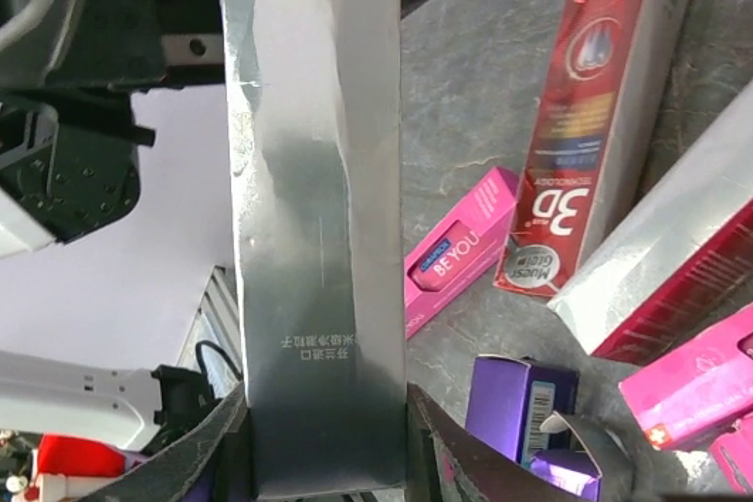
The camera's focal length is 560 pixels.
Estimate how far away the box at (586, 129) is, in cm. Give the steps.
Actual span ≈ 6.6 cm
Endpoints: (537, 116), (647, 146)
Span in pixels = √((647 - 537)² + (146 - 116)²) = 114 px
Depth = focal length × actual span / span in pixels = 560 × 6.6 / 114 = 32.4 cm
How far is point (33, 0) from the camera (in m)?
0.138
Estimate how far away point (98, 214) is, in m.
0.301
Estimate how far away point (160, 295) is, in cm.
83.1
